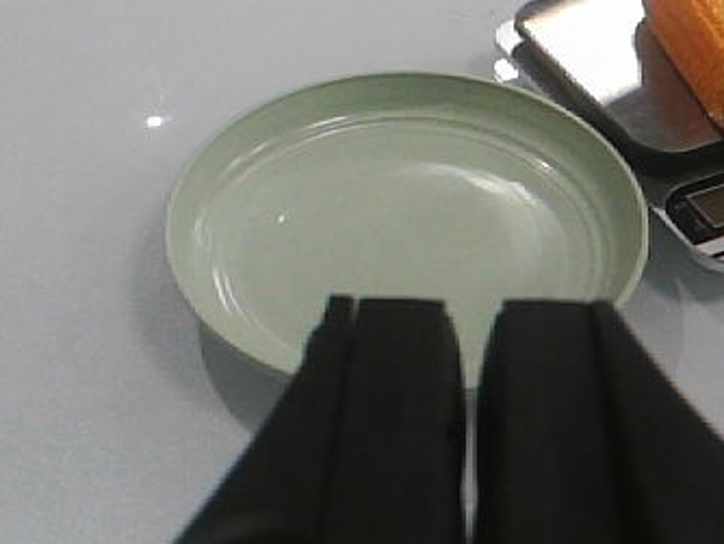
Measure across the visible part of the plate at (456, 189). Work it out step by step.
Actual size ≈ 19.4 cm
Edges: (170, 209), (646, 242)
Size in the image = √((646 − 170)² + (242 − 209)²) = 477 px
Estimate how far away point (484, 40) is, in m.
0.60
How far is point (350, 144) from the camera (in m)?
0.50
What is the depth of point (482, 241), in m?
0.46
